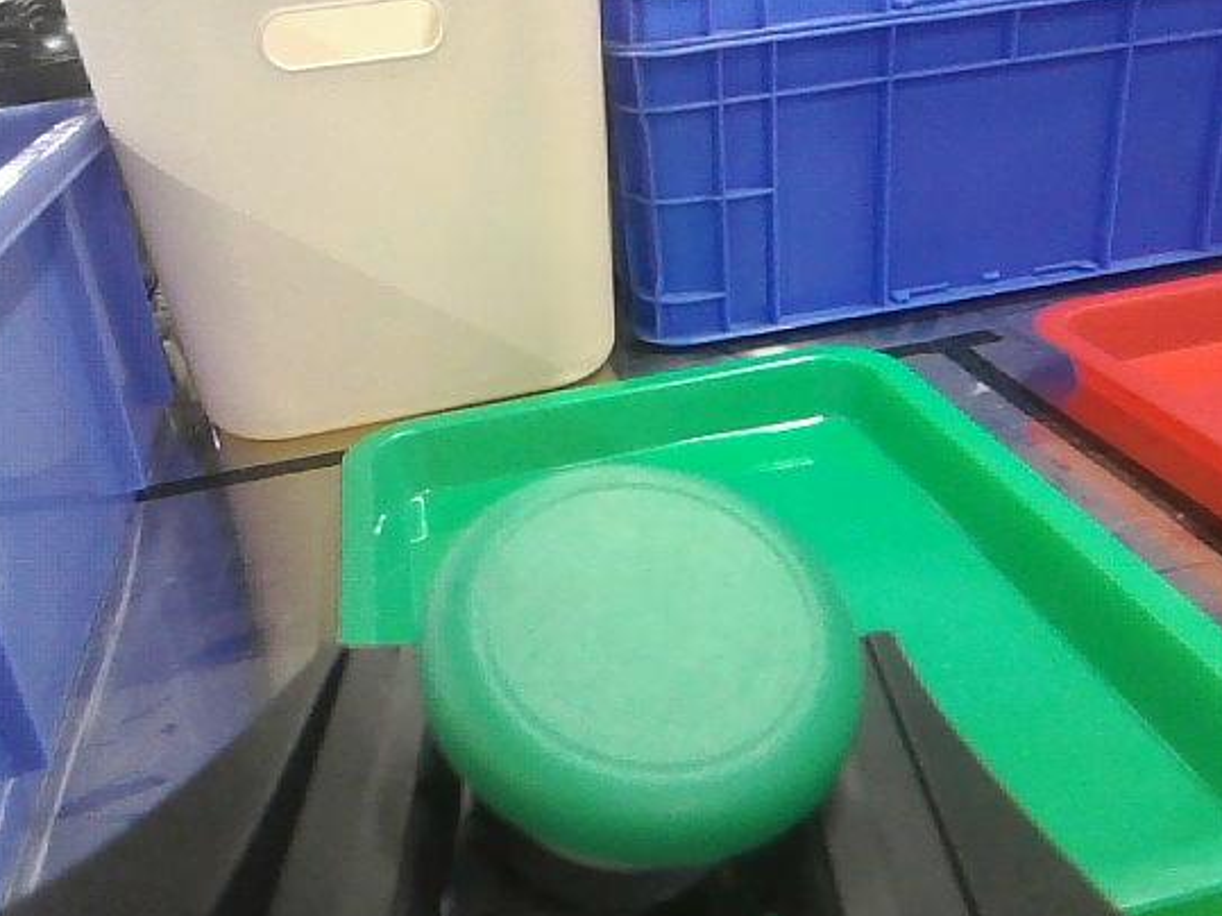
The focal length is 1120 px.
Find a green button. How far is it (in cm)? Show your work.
Location: (640, 651)
Edges: (422, 667), (858, 667)
Size in the image = 858 - 422 = 436 px
Actual size ≈ 3.5 cm
Distance from the camera = focal length · actual size / size in the image = 1120 · 3.5 / 436 = 9.0 cm
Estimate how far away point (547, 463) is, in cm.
52.5
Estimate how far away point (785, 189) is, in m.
0.61
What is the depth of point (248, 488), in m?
0.54
